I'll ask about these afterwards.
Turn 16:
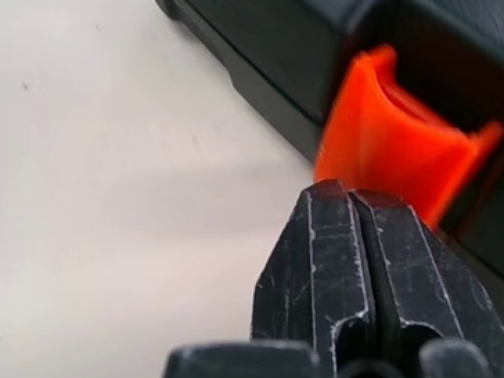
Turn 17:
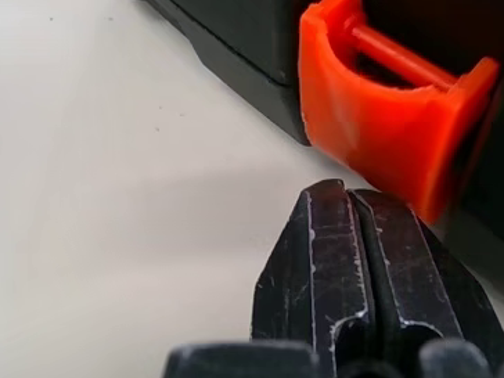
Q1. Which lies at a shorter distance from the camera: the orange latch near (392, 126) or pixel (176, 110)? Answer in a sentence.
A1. Checking the orange latch near (392, 126) against pixel (176, 110), the one with less depth is the orange latch near (392, 126).

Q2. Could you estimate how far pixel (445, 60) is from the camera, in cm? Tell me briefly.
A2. Pixel (445, 60) lies at roughly 7.8 cm from the camera.

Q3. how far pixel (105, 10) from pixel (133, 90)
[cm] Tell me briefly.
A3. From pixel (105, 10) to pixel (133, 90) it is 3.6 cm.

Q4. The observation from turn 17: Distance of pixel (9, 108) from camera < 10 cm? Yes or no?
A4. No

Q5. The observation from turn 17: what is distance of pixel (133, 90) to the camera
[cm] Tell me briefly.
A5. Looking through the camera, pixel (133, 90) is about 15.1 cm away.

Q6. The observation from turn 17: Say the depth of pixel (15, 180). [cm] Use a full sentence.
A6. The distance from the camera to pixel (15, 180) comes out to 14.3 cm.

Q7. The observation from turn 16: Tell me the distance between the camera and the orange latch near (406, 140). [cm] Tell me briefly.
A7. The orange latch near (406, 140) sits 9.4 cm from the camera.

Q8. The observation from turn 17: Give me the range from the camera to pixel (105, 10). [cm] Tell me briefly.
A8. Pixel (105, 10) appears at a camera distance of 17.0 cm.

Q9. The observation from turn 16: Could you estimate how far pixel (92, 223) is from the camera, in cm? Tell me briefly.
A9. Pixel (92, 223) has a depth from the camera of 14.9 cm.

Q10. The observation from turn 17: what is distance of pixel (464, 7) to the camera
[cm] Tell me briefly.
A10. Pixel (464, 7) lies at roughly 7.0 cm from the camera.

